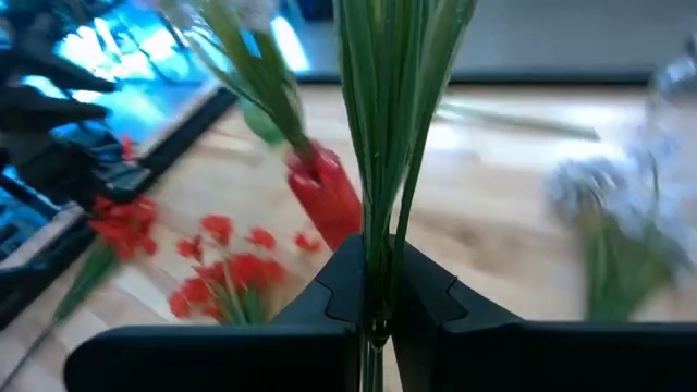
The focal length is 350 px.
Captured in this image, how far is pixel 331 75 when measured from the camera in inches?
25.05

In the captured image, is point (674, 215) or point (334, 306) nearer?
point (334, 306)

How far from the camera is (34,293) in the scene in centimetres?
51.6

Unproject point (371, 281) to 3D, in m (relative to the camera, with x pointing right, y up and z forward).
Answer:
(0.007, -0.023, 0.091)

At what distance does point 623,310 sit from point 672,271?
0.168 feet

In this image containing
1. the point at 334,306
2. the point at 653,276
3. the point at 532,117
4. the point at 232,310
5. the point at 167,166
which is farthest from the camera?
the point at 167,166

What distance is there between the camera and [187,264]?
458 millimetres

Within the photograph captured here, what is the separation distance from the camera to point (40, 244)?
1.999 ft

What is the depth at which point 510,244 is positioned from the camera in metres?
0.320

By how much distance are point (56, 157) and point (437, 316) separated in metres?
0.624

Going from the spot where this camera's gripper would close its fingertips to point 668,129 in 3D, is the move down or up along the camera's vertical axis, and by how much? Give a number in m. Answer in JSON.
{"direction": "up", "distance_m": 0.067}

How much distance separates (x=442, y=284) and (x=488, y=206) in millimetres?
309

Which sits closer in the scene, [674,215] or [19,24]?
[674,215]

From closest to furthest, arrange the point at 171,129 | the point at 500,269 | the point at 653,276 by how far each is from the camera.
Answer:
the point at 653,276 < the point at 500,269 < the point at 171,129

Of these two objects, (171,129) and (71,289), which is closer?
(71,289)

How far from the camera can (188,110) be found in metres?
0.760

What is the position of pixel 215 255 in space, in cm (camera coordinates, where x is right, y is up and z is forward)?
(-14.5, -6.9, 39.1)

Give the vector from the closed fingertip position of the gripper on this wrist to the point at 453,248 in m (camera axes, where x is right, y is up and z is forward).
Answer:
(0.092, -0.035, 0.229)

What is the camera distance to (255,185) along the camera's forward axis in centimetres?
51.8

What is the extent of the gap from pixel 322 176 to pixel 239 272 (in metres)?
0.144

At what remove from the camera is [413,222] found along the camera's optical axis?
0.376 m

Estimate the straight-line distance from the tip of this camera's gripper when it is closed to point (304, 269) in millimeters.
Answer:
289

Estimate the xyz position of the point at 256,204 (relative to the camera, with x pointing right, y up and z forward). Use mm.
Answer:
(-124, -16, 488)

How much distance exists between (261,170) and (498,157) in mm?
330

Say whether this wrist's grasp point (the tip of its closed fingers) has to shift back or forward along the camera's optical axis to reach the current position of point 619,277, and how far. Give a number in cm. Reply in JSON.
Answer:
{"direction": "forward", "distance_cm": 14.4}

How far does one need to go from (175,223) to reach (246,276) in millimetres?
227

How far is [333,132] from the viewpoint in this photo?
0.535m
